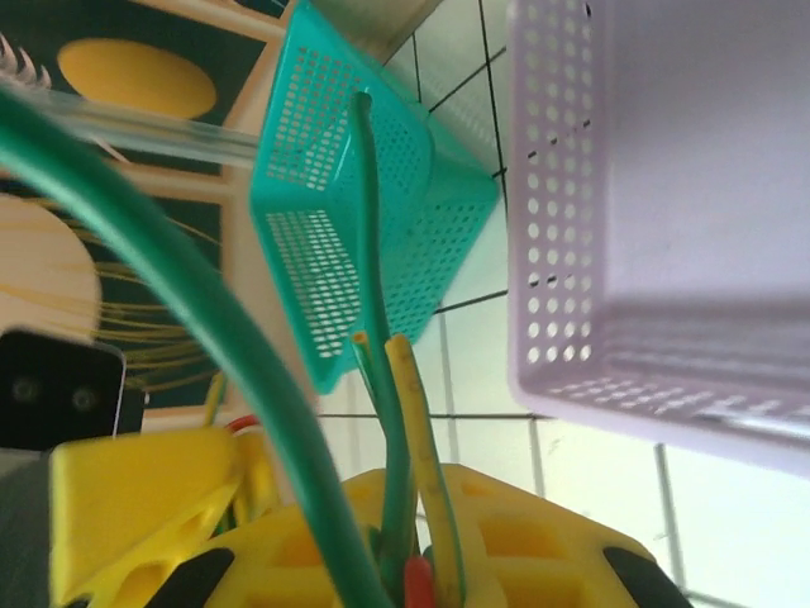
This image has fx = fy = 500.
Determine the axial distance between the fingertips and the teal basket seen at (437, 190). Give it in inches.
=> 11.2 inches
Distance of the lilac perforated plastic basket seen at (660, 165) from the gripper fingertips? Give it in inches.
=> 11.1 inches
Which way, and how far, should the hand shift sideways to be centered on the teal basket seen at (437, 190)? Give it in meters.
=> right 0.020 meters
